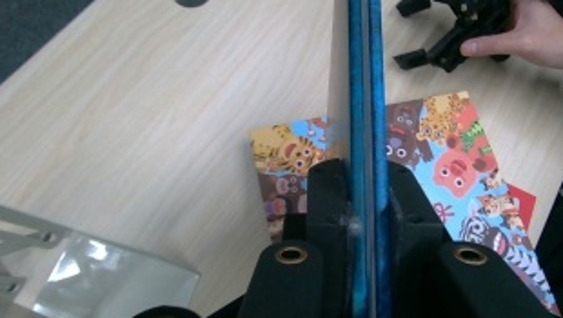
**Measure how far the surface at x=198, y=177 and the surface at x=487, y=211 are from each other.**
I'd say 31 centimetres.

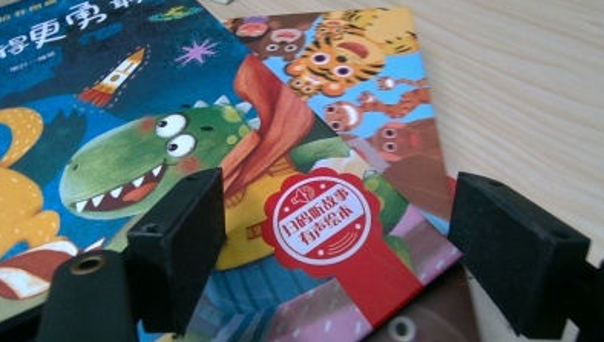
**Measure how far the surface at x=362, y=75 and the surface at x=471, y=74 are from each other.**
I'd say 8 centimetres.

